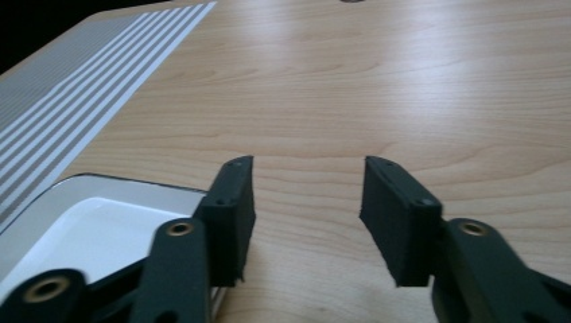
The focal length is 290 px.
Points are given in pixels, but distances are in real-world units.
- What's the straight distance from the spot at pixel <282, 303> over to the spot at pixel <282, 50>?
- Approximately 25.2 centimetres.
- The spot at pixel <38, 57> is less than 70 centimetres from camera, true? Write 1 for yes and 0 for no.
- 1
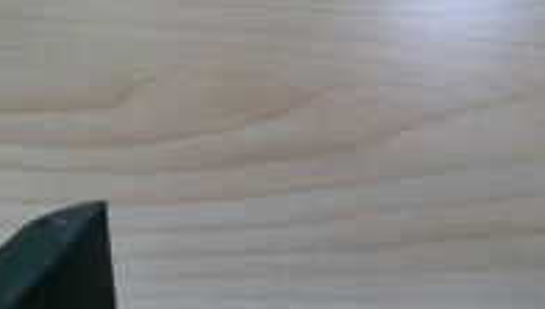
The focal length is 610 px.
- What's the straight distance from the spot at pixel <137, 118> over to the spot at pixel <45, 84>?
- Approximately 3.6 centimetres.
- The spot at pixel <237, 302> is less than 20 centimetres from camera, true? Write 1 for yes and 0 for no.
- 1
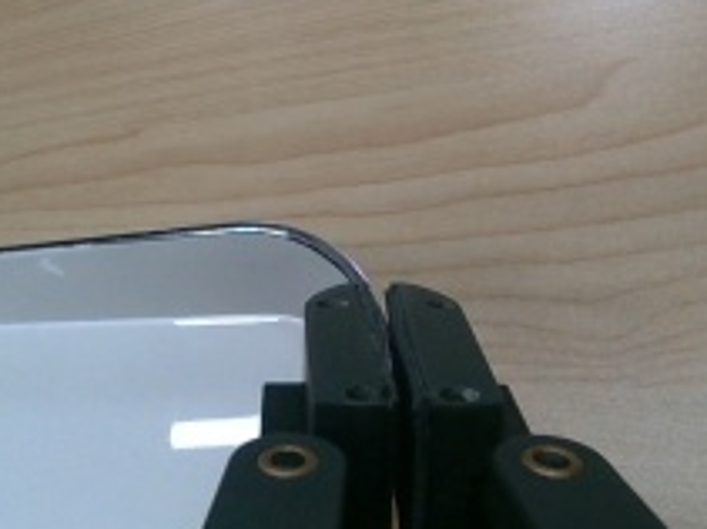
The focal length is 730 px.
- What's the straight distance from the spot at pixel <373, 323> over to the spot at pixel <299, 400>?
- Approximately 1.7 centimetres.
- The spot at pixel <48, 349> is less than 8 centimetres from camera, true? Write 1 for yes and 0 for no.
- 0
